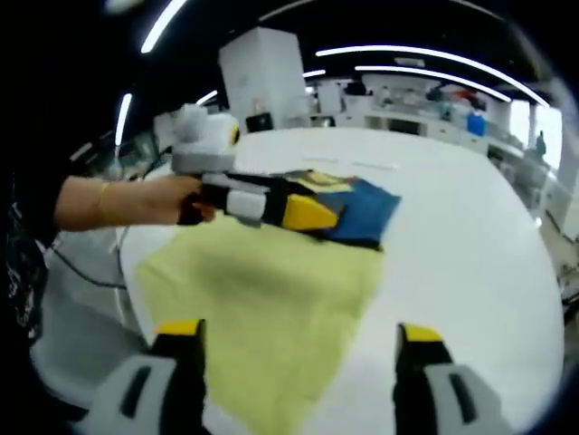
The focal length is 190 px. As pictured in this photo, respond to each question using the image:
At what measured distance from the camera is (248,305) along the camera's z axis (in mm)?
191

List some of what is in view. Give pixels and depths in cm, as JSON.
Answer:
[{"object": "garment", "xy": [362, 212], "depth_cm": 28.3}, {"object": "yellow cloth", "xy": [261, 300], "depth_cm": 19.5}]

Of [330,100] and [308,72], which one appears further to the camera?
[308,72]

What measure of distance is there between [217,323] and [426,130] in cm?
246.8

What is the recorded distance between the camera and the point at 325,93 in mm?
1944

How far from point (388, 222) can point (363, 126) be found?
2265 mm

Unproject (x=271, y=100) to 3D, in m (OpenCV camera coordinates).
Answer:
(-0.356, -1.936, 2.242)

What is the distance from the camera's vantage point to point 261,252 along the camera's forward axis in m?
0.256

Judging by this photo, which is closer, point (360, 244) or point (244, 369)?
point (244, 369)

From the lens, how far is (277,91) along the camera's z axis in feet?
7.410

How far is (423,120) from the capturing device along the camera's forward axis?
1.530 meters

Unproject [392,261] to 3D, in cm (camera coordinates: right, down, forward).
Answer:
(11.5, 3.3, 20.6)

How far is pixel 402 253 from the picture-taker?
213mm

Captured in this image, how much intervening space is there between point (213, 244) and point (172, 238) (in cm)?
12.3

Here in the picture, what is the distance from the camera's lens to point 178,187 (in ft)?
0.525

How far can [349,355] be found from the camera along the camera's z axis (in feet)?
0.442

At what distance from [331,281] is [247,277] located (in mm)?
101

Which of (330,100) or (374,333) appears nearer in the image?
(374,333)
